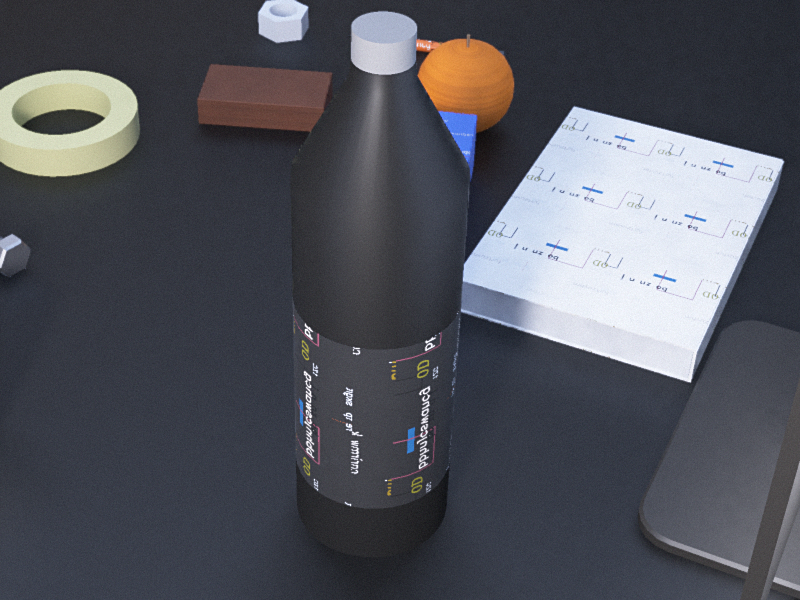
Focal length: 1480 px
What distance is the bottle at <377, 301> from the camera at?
Seen from the camera, the bottle at <377, 301> lies at a depth of 719 millimeters.
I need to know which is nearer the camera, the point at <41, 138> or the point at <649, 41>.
The nearer to the camera, of the point at <41, 138> and the point at <649, 41>, is the point at <41, 138>.
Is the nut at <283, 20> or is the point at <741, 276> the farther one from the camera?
Of the nut at <283, 20> and the point at <741, 276>, the one farther from the camera is the nut at <283, 20>.
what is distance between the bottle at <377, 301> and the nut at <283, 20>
The bottle at <377, 301> and the nut at <283, 20> are 614 millimeters apart.
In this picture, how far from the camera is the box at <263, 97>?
Along the camera's viewing axis, the box at <263, 97> is 1171 millimeters out.
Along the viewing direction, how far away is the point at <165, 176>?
Relative to the camera, the point at <165, 176> sits at a depth of 1123 millimeters.
